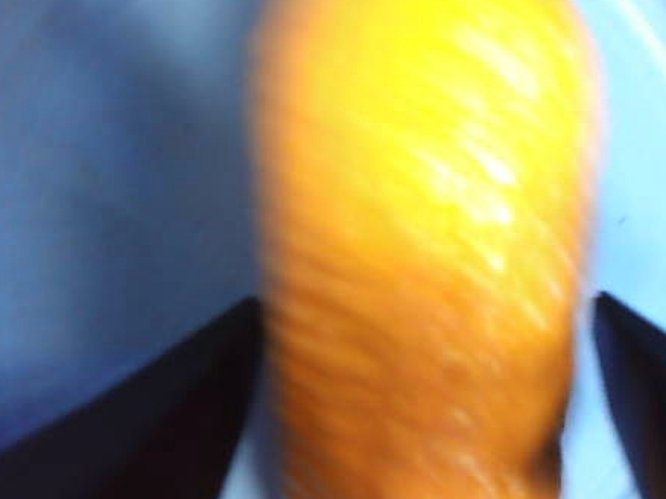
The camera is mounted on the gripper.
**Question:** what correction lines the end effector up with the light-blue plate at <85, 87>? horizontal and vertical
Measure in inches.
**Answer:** Left by 2.6 inches; up by 1.4 inches.

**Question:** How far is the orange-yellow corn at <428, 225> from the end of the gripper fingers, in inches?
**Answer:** 0.9 inches.

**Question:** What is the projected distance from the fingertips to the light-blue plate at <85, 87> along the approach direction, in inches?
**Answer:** 0.9 inches.

